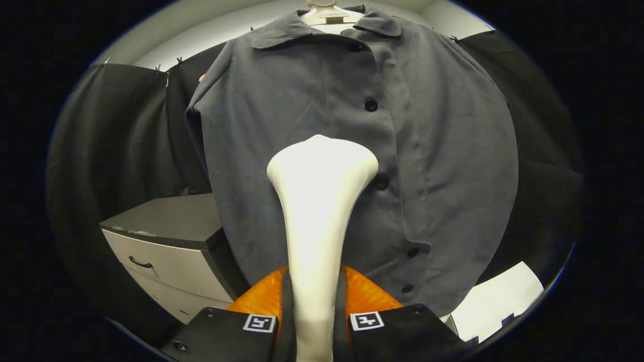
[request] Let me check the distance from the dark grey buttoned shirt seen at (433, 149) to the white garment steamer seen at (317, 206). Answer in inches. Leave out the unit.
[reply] 6.0
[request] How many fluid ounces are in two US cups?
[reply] Two US cups hold 16 US fluid ounces.
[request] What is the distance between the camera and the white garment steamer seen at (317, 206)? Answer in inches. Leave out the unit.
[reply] 4.9
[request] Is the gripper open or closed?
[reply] The gripper is closed around a white object.
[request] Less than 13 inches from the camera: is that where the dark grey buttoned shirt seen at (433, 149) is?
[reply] yes
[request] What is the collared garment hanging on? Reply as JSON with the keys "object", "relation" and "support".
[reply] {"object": "collared garment", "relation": "on", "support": "hanger"}
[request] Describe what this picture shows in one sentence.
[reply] A gripper with orange parts holds a smooth white tool with a wide head in front of a dark grey buttoned garment on a hanger, with black curtains behind and a small drawer cabinet to the left.
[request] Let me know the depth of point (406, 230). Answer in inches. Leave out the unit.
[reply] 7.4
